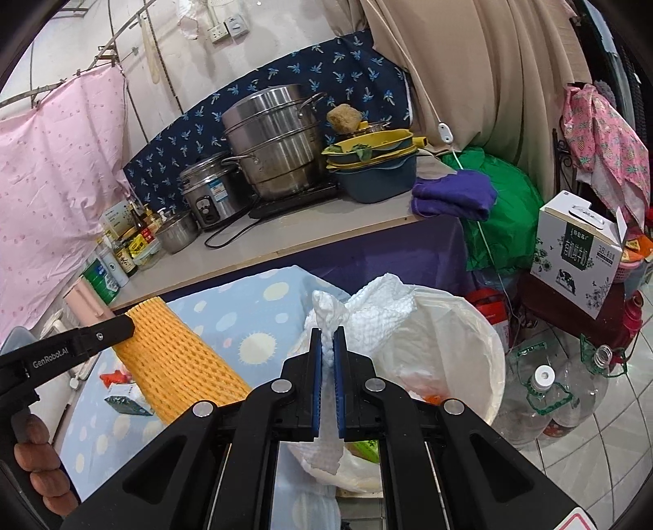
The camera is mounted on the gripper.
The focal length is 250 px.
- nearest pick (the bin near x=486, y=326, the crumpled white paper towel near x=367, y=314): crumpled white paper towel
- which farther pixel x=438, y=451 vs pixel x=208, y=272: pixel x=208, y=272
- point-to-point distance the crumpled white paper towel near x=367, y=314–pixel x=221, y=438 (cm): 10
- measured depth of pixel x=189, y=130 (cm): 87
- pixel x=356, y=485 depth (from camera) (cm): 16
